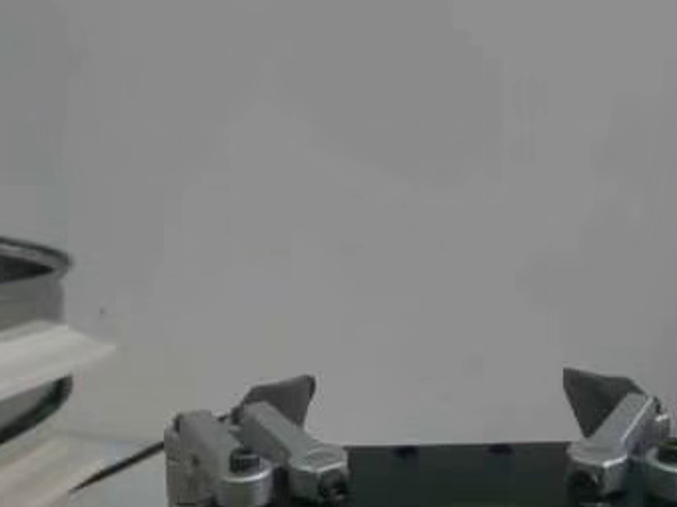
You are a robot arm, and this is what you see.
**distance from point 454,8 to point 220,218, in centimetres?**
roughly 28.9 cm

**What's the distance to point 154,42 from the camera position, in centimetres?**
Maybe 63.4 cm.

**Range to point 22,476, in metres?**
Approximately 0.331 m.

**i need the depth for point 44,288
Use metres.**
Somewhere near 0.346 m.

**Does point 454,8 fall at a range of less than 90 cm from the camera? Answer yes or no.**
yes

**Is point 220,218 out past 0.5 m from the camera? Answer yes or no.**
yes

